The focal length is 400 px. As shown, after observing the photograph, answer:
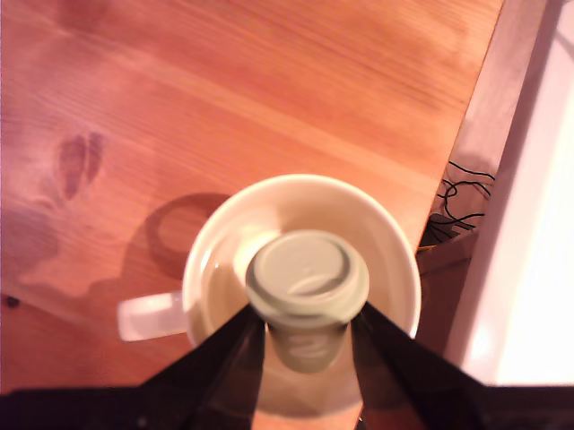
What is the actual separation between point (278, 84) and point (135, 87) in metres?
0.08

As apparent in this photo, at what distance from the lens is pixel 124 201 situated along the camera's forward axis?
0.708 ft

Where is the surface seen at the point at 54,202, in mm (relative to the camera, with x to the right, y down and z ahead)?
(-123, -8, 212)

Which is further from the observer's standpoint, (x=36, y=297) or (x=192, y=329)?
(x=36, y=297)

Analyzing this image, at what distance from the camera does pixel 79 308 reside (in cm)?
20.5

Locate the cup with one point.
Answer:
(395,268)

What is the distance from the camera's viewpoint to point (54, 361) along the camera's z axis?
0.20 metres

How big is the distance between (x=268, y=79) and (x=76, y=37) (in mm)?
109

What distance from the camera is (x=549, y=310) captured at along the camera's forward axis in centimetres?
21.6

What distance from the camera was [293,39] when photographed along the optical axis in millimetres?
241

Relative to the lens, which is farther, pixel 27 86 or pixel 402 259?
pixel 27 86

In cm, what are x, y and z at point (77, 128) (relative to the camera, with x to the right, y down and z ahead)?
(-11.4, -4.8, 22.0)

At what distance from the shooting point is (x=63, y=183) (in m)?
0.21

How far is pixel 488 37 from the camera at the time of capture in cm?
25.3

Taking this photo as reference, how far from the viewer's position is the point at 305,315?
102 mm

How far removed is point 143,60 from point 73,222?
0.321 feet

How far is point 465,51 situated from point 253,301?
223 millimetres

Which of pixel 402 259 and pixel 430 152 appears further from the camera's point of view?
pixel 430 152

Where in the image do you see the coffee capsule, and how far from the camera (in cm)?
(308, 285), 10.7 cm
